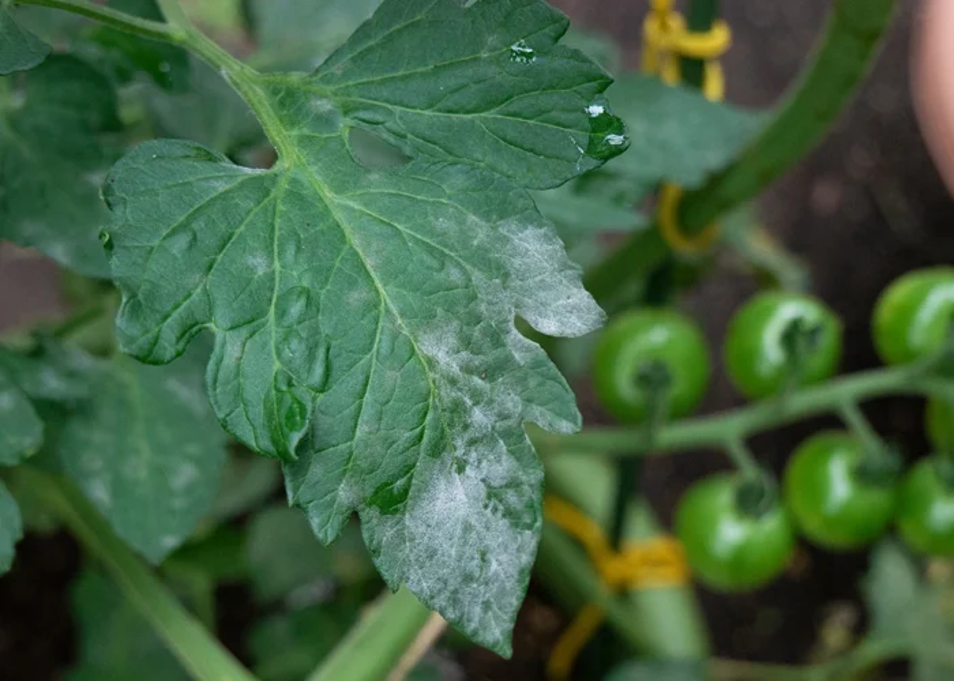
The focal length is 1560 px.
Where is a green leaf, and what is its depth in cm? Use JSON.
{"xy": [145, 451], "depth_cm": 27.9}
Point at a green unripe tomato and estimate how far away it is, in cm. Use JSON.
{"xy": [732, 535], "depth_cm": 32.2}
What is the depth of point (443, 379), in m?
0.213
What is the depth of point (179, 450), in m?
0.280
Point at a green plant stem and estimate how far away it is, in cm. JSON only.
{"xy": [750, 417], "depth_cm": 31.4}
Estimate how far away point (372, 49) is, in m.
0.225
